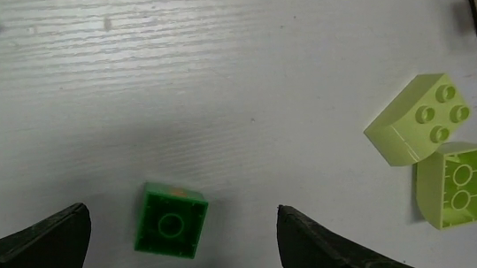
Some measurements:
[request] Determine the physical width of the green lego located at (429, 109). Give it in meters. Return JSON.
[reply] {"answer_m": 0.036}
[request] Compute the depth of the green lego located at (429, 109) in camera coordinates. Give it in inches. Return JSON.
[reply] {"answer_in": 7.5}
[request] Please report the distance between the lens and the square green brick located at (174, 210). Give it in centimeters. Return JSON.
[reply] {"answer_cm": 17.5}
